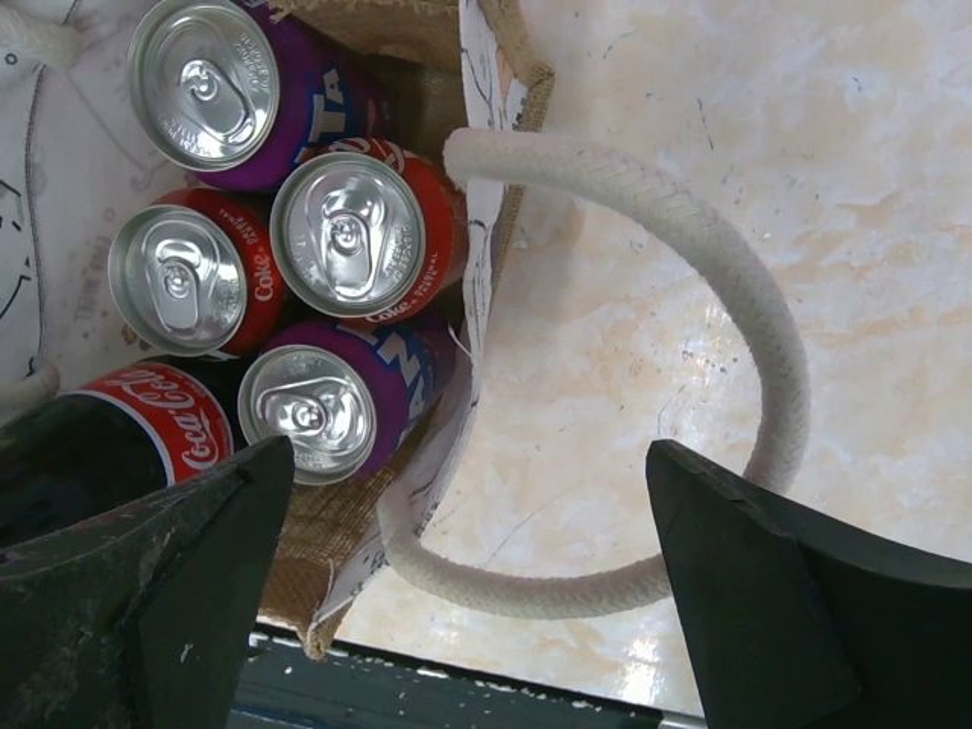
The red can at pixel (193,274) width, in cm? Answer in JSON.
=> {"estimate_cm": 6}
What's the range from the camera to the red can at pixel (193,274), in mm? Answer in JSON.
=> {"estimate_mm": 207}
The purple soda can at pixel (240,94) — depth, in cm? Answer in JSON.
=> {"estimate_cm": 19}
